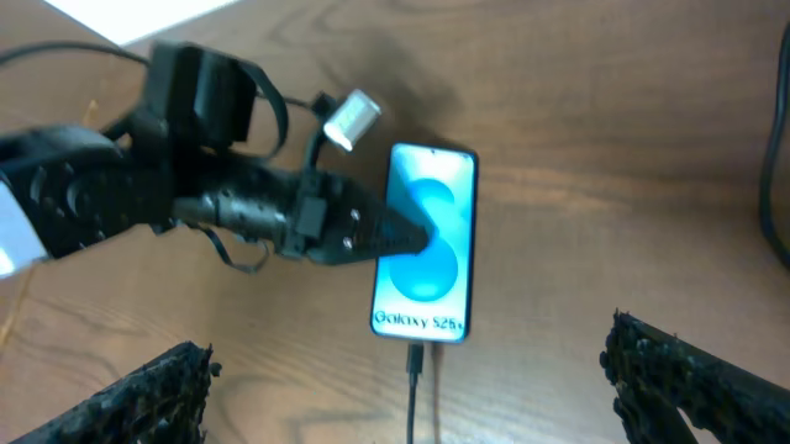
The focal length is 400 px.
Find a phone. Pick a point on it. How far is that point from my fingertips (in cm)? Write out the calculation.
Where the fingertips would meet: at (390, 367), depth ≈ 9.5 cm
Phone: at (421, 307), depth ≈ 31.7 cm
Forward = object depth - fingertip depth = 31.7 - 9.5 = 22.2 cm
Right of the fingertips ≈ 2.4 cm
Down from the fingertips ≈ 3.4 cm
Distance = sqrt(forward^2 + right^2 + down^2) = sqrt(22.2^2 + 2.4^2 + 3.4^2) = 22.6 cm
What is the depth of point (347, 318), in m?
0.374
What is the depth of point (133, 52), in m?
0.817
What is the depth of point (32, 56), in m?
0.753
